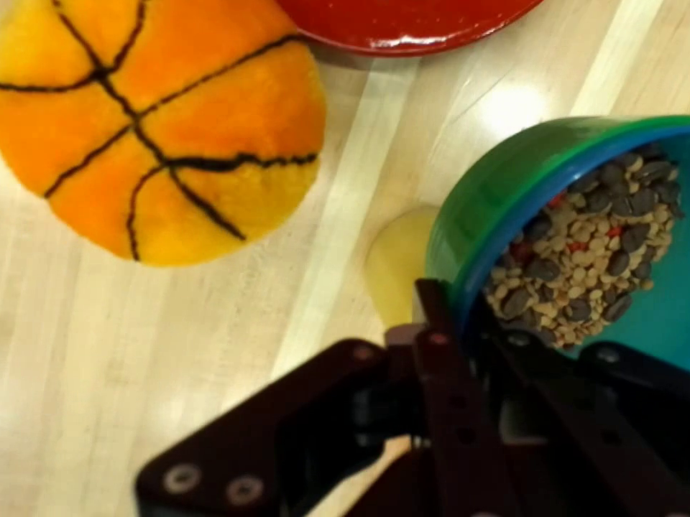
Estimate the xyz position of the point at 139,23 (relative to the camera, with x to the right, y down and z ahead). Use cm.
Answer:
(-7.3, -8.4, 19.1)

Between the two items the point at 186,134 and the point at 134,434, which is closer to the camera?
the point at 186,134

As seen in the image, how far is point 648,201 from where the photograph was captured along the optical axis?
0.639 ft

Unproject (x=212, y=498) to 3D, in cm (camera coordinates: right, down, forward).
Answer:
(-2.0, 3.7, 8.1)

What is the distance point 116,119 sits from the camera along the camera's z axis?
19.3cm

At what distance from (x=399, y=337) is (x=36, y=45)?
0.17 meters

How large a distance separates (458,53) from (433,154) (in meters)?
0.06

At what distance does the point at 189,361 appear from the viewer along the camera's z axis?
13.79 inches

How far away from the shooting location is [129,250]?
22.5 centimetres

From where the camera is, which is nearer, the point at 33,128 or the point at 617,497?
the point at 617,497

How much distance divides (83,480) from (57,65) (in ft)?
1.02

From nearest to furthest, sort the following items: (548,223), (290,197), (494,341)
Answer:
1. (494,341)
2. (548,223)
3. (290,197)

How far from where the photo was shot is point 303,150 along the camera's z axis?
23.1 cm

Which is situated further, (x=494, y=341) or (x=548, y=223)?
(x=548, y=223)

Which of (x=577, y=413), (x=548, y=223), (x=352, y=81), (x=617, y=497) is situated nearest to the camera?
(x=617, y=497)

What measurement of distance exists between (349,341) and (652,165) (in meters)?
0.14

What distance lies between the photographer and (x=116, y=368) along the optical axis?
1.146 ft

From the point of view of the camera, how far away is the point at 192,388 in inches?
14.12

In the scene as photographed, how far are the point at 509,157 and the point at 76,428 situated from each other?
0.34m

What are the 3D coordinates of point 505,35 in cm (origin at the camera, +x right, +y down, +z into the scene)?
(9.4, -13.1, 30.8)

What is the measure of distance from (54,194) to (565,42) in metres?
0.29

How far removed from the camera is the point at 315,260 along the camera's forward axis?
0.34 m

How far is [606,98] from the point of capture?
33.3 cm
